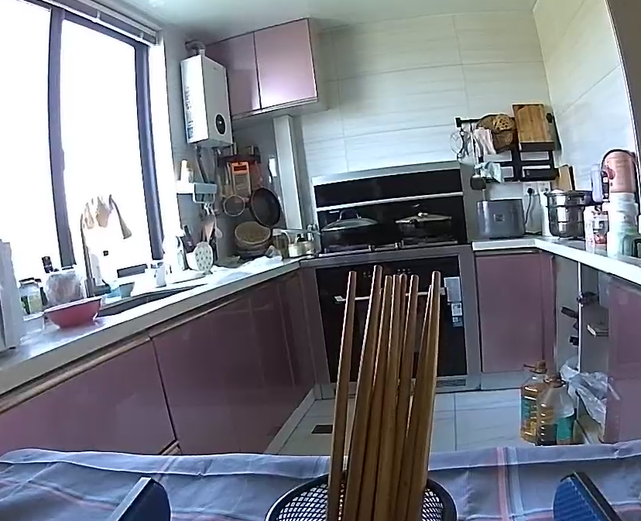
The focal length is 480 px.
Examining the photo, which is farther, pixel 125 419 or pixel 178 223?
pixel 178 223

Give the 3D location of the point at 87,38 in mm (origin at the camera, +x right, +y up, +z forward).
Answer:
(-1173, 1168, 2010)

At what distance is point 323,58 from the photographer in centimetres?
299.4

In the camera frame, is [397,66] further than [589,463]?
Yes

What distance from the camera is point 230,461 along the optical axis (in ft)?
1.439

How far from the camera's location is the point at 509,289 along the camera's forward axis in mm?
2290

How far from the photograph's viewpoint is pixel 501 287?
230.1 centimetres

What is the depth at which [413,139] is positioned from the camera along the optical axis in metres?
2.906

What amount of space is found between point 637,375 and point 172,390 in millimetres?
1278

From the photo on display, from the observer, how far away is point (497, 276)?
2299 millimetres

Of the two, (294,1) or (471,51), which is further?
(471,51)

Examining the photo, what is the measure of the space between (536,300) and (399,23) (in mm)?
1967

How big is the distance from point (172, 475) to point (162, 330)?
919 millimetres

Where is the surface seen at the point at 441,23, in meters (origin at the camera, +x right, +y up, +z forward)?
(0.739, 1.587, 2.778)

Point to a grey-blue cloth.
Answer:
(628, 512)

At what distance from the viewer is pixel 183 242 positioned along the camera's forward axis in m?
2.492

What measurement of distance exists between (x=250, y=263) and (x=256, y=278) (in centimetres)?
59.4

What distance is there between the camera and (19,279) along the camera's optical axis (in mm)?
1535
